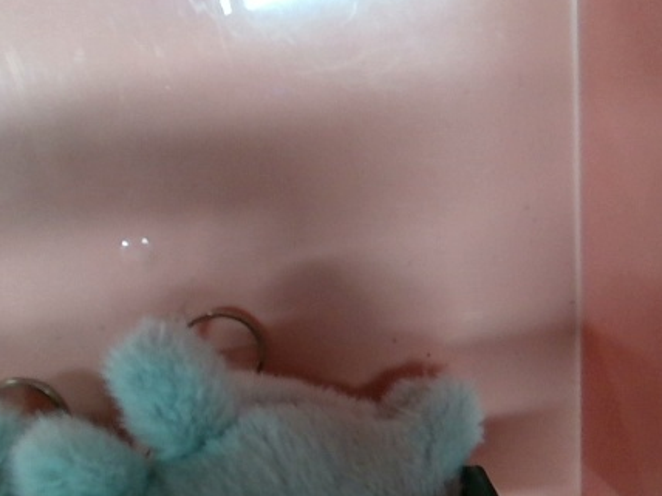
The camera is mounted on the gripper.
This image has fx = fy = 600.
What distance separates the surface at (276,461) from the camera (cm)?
12.1
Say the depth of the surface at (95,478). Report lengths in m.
0.112
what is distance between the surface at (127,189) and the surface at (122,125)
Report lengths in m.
0.015
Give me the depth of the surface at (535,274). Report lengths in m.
0.152
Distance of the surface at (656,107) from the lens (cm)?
11.4
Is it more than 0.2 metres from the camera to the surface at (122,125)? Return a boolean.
false
